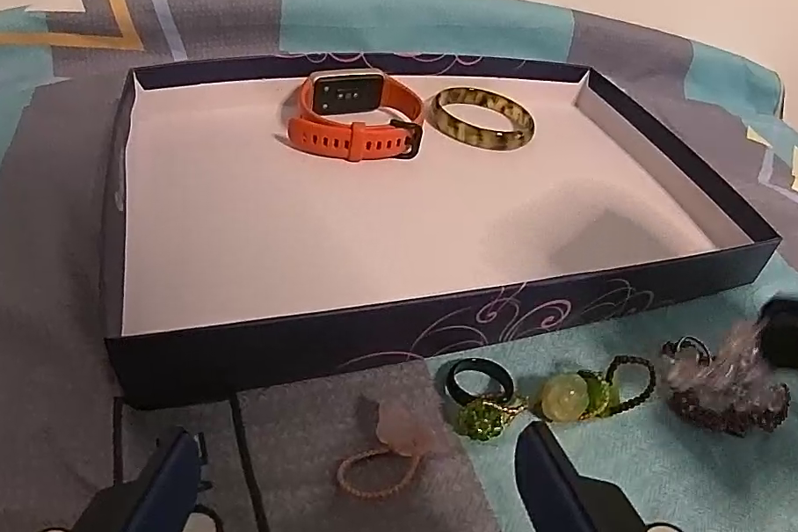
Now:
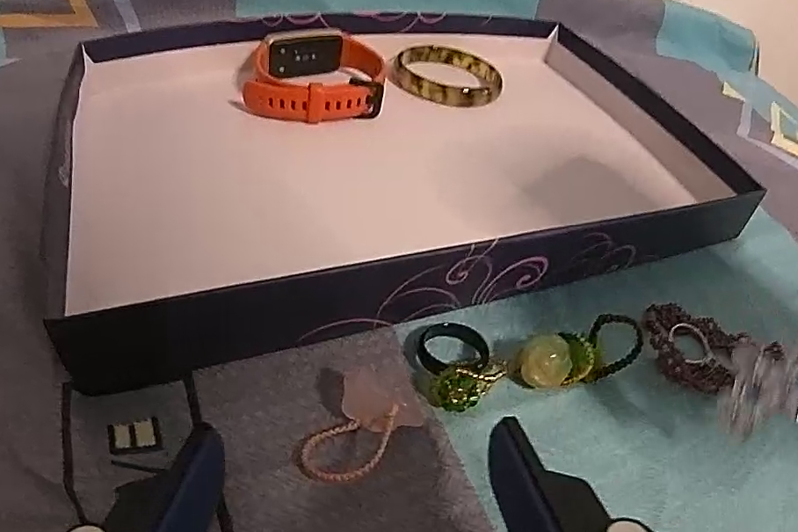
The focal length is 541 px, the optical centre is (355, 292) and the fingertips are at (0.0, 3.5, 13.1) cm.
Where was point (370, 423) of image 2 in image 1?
[401, 447]
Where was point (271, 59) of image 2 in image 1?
[315, 96]
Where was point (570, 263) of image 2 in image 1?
[591, 306]
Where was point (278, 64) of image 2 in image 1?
[321, 101]
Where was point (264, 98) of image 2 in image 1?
[308, 135]
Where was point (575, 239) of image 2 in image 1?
[597, 284]
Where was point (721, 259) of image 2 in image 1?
[735, 304]
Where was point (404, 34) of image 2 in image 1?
[442, 76]
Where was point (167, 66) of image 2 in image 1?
[214, 97]
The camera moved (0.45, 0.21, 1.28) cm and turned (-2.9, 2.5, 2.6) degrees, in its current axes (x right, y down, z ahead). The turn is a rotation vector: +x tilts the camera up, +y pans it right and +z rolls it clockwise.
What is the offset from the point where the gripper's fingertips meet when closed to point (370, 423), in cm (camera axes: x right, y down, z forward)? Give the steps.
Match in image 1: (401, 447)
Lens distortion: too large to triangulate
Depth by eye ~ 14.4 cm
Right of the camera = (x - centre x) * depth / focal length = (370 - 355) * 14.4 / 541 = 0.4 cm
Down from the camera = (y - centre y) * depth / focal length = (423 - 292) * 14.4 / 541 = 3.5 cm
From the fingertips = (right, down, depth) - fingertips = (0.4, 3.5, 14.4) - (0.0, 3.5, 13.1) = (0.4, 0.0, 1.3) cm
Between the fingers? maybe
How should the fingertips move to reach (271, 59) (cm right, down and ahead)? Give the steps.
Match in image 1: (315, 96)
Lens distortion: too large to triangulate
Depth by eye ~ 25.2 cm
Right of the camera ~ -4.2 cm
Down from the camera ~ -11.7 cm
From the fingertips = (right, down, depth) - fingertips = (-4.2, -11.7, 25.2) - (0.0, 3.5, 13.1) = (-4.2, -15.2, 12.1) cm
Between the fingers? no
